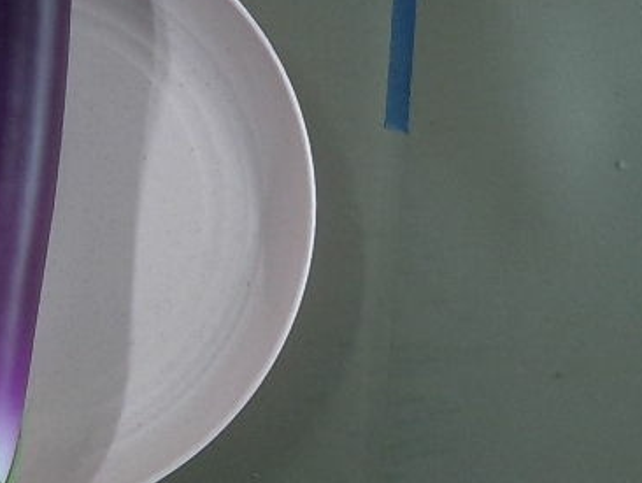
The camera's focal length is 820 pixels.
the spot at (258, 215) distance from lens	315 millimeters
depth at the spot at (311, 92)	333 millimeters
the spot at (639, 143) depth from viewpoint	362 millimeters
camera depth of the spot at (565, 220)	352 millimeters
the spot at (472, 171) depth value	345 millimeters
